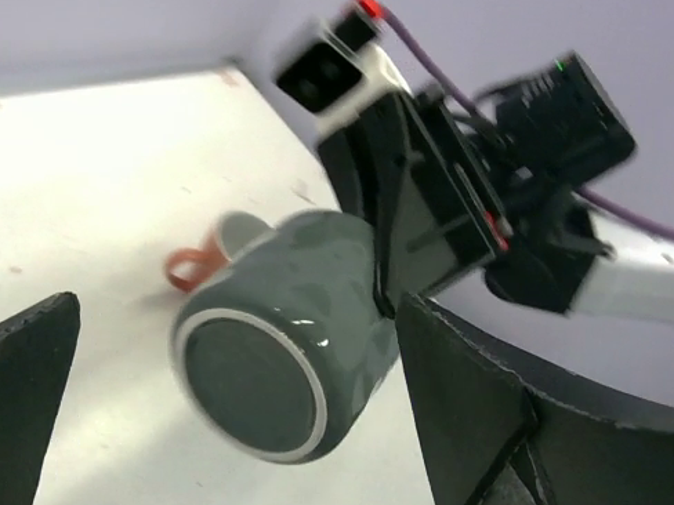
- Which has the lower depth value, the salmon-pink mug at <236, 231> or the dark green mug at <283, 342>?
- the dark green mug
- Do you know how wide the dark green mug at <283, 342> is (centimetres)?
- approximately 9.3 centimeters
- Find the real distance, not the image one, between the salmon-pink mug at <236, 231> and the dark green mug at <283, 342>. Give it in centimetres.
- approximately 37.8 centimeters
